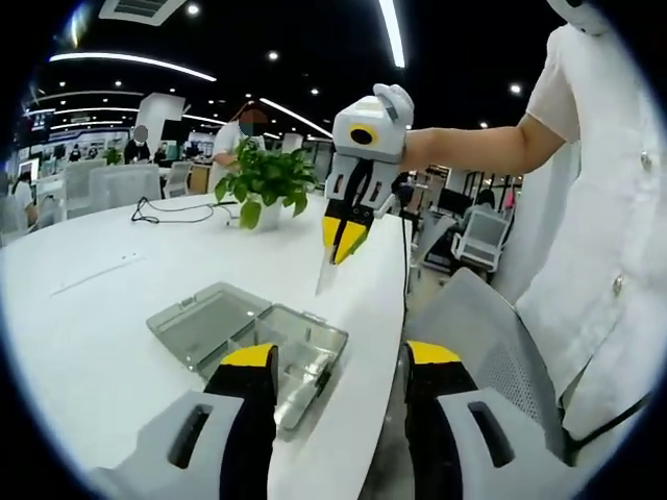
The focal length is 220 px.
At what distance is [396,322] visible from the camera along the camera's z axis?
400 mm

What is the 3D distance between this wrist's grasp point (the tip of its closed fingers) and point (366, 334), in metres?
0.25

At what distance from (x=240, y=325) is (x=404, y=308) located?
348 mm

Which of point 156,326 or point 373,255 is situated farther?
point 373,255

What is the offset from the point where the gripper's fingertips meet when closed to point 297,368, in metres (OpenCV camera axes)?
(-0.056, 0.096, 0.137)

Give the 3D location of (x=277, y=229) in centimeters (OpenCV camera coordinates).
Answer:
(-22.1, -7.1, 78.5)

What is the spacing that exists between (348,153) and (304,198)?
49.7 centimetres

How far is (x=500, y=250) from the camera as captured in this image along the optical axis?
190.6 centimetres

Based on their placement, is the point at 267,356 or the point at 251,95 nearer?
the point at 267,356

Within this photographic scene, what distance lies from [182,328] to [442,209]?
3.82 meters

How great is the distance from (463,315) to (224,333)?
33.0 centimetres

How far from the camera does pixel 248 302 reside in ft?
1.04

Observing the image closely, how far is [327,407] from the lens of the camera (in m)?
0.20

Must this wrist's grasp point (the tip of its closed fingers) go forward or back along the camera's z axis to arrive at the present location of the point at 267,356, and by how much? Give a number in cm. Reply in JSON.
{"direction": "back", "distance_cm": 2.6}

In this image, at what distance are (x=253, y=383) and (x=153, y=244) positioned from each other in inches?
23.50

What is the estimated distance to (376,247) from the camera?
837 mm

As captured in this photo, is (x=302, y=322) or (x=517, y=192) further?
(x=517, y=192)

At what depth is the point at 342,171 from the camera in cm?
24.8

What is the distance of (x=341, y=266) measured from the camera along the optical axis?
60.0cm

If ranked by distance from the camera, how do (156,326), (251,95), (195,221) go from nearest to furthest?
(156,326) < (195,221) < (251,95)

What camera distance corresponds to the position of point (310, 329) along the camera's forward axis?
0.960 feet

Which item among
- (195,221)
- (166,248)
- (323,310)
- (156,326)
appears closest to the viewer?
(156,326)

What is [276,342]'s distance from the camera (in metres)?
0.29

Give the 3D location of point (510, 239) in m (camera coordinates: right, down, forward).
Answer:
(2.181, -0.127, 2.158)

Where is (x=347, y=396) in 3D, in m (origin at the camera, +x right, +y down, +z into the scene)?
(0.012, 0.181, 0.226)

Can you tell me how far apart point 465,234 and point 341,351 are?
227.1 cm

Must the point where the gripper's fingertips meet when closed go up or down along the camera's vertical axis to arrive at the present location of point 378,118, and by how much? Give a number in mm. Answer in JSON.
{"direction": "up", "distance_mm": 184}
